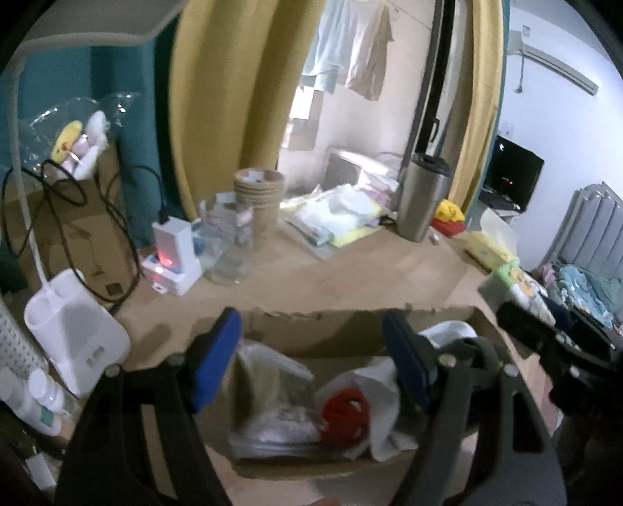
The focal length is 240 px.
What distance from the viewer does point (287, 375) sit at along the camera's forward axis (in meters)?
0.157

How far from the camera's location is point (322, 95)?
6.015 ft

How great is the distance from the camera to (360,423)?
0.457 feet

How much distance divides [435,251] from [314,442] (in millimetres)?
420

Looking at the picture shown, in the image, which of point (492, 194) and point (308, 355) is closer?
point (308, 355)

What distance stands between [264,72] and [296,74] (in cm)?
5.0

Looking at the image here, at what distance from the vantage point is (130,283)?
23.2cm

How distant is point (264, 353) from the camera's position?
0.162 meters

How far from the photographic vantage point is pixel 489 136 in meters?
0.668

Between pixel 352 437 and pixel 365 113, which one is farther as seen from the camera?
pixel 365 113

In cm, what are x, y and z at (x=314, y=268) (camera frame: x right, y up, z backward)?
(0.8, -2.4, -34.7)

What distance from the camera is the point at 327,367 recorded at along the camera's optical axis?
0.213m

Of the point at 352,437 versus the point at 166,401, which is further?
the point at 352,437

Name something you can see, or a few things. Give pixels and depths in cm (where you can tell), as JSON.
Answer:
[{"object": "dark dotted cloth", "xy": [481, 350]}, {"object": "clear bagged packet", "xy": [273, 389]}, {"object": "open cardboard box", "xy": [331, 316], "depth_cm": 19.1}, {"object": "white charger", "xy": [171, 253], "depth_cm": 24.2}]

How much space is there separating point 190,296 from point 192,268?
0.113ft

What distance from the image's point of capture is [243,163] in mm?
374

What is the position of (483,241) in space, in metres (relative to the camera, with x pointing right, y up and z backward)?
(0.370, 0.022, -0.408)

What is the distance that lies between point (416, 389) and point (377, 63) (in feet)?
5.155
